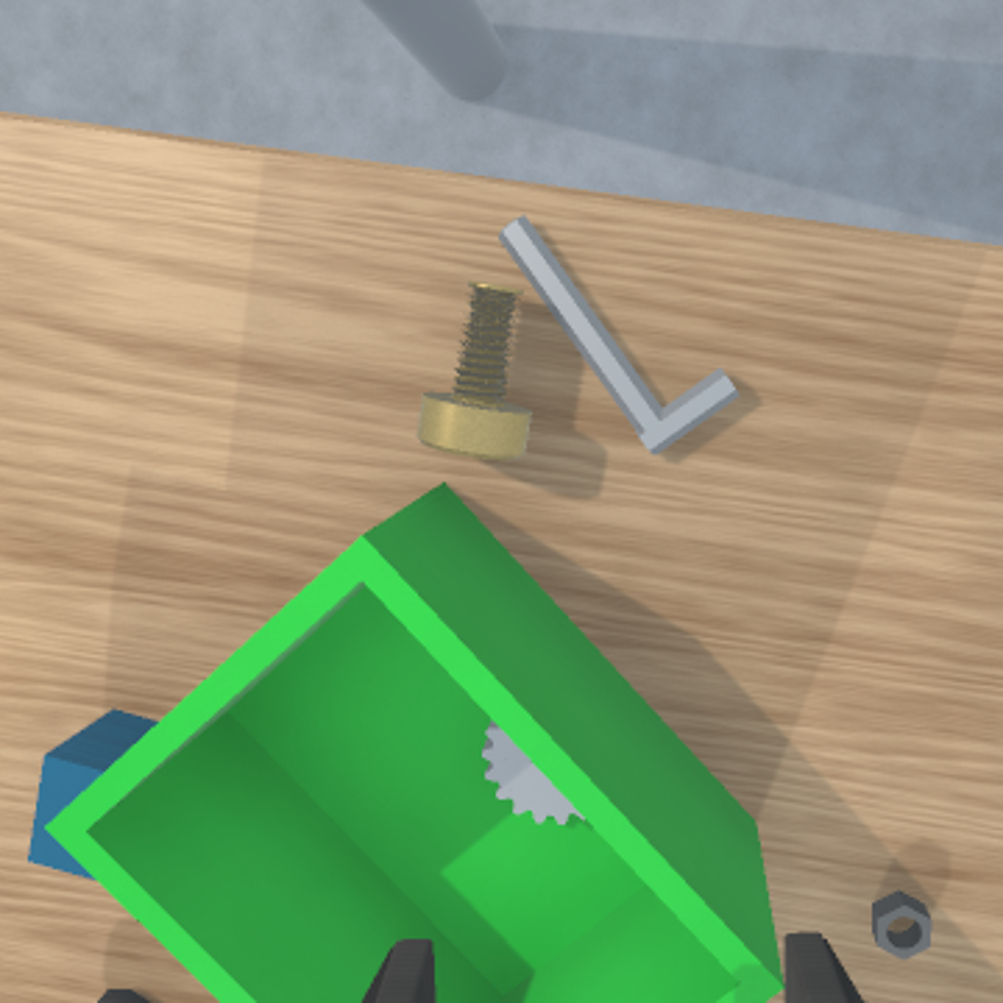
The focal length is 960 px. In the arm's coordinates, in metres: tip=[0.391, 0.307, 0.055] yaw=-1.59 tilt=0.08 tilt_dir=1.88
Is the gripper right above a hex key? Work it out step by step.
Hex key: pixel (605, 352)
Where the gripper would land: (625, 832)
Error right in the picture: about -0.007 m
Error up in the picture: about 0.107 m
Picture right, in the arm's axes = (cos(yaw), sin(yaw)) = (cos(-1.59), sin(-1.59)) = (-0.019, -1.000)
Picture up, in the arm's axes = (-sin(yaw), cos(yaw)) = (1.000, -0.019)
Move = error right * picture right + error up * picture up = -0.007 * (-0.019, -1.000) + 0.107 * (1.000, -0.019) = (0.107, 0.005) m
Goal = tip + move = (0.391, 0.307) + (0.107, 0.005) = (0.498, 0.312) m
Distance to move = sqrt(0.107^2 + 0.005^2) = 0.107 m
Lined up (within 0.02 m)? 0.107 >= 0.02, so no
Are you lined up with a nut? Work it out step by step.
Nut: pixel (909, 937)
Where the gripper would land: (625, 832)
Error right in the picture: about 0.084 m
Error up in the picture: about -0.073 m
Picture right, in the arm's axes = (cos(yaw), sin(yaw)) = (cos(-1.59), sin(-1.59)) = (-0.019, -1.000)
Picture up, in the arm's axes = (-sin(yaw), cos(yaw)) = (1.000, -0.019)
Move = error right * picture right + error up * picture up = 0.084 * (-0.019, -1.000) + (-0.073) * (1.000, -0.019) = (-0.075, -0.083) m
Goal = tip + move = (0.391, 0.307) + (-0.075, -0.083) = (0.316, 0.224) m
Distance to move = sqrt((-0.075)^2 + (-0.083)^2) = 0.112 m
Lined up (within 0.02 m)? 0.112 >= 0.02, so no
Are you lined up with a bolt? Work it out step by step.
Bolt: pixel (480, 388)
Where the gripper would land: (625, 832)
Error right in the picture: about -0.041 m
Error up in the picture: about 0.098 m
Picture right, in the arm's axes = (cos(yaw), sin(yaw)) = (cos(-1.59), sin(-1.59)) = (-0.019, -1.000)
Picture up, in the arm's axes = (-sin(yaw), cos(yaw)) = (1.000, -0.019)
Move = error right * picture right + error up * picture up = -0.041 * (-0.019, -1.000) + 0.098 * (1.000, -0.019) = (0.099, 0.039) m
Goal = tip + move = (0.391, 0.307) + (0.099, 0.039) = (0.490, 0.346) m
Distance to move = sqrt(0.099^2 + 0.039^2) = 0.106 m
Lined up (within 0.02 m)? 0.106 >= 0.02, so no
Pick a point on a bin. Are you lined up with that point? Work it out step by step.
Bin: pixel (408, 809)
Where the gripper would land: (625, 832)
Error right in the picture: about -0.072 m
Error up in the picture: about -0.034 m (measured parallel to the ground, though from here the point appears above the landing spot)
Picture right, in the arm's axes = (cos(yaw), sin(yaw)) = (cos(-1.59), sin(-1.59)) = (-0.019, -1.000)
Picture up, in the arm's axes = (-sin(yaw), cos(yaw)) = (1.000, -0.019)
Move = error right * picture right + error up * picture up = -0.072 * (-0.019, -1.000) + (-0.034) * (1.000, -0.019) = (-0.033, 0.073) m
Goal = tip + move = (0.391, 0.307) + (-0.033, 0.073) = (0.358, 0.380) m
Distance to move = sqrt((-0.033)^2 + 0.073^2) = 0.080 m
Lined up (within 0.02 m)? 0.080 >= 0.02, so no
